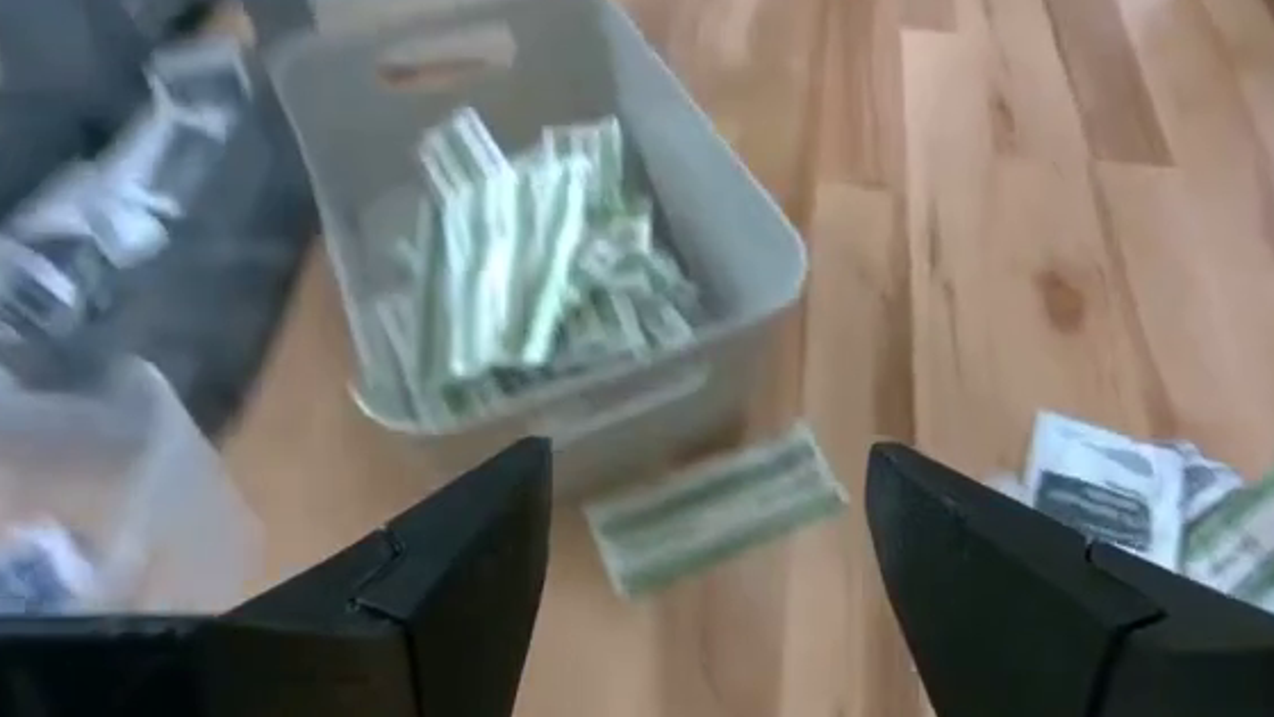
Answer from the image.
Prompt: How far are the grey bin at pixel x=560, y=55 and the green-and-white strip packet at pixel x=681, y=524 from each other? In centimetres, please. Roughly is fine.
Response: 21 centimetres

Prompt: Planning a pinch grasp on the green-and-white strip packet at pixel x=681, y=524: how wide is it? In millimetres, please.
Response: 33 millimetres

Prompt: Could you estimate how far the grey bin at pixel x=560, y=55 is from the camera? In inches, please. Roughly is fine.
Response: 13 inches

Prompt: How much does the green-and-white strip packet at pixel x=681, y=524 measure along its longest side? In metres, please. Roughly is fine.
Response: 0.09 metres

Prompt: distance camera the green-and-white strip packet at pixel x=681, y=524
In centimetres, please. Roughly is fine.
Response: 25 centimetres

